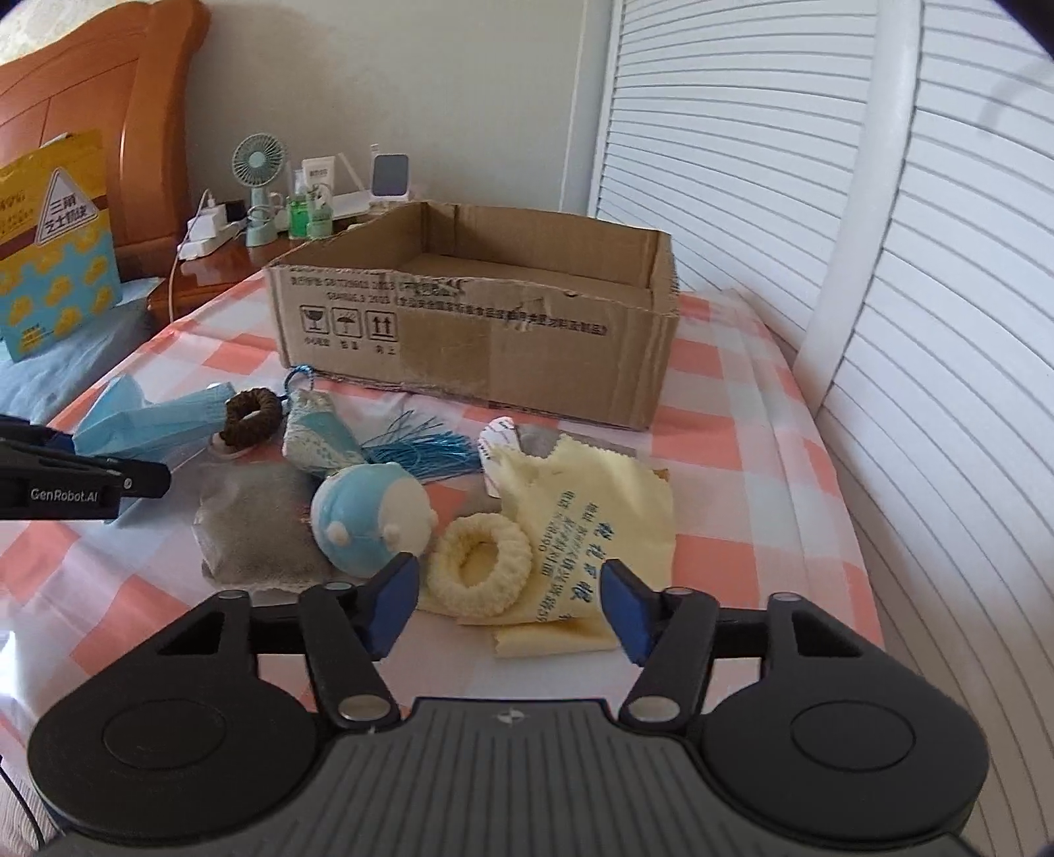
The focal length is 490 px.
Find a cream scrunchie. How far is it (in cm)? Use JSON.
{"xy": [492, 596], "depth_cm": 17.4}
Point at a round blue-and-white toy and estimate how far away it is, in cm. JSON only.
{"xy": [371, 513], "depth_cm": 17.1}
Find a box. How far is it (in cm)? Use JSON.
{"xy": [532, 310], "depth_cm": 25.2}
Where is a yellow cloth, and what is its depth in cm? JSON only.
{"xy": [583, 504], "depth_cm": 22.0}
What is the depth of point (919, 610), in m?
0.255
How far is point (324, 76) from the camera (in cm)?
73.9
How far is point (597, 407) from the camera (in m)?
0.280
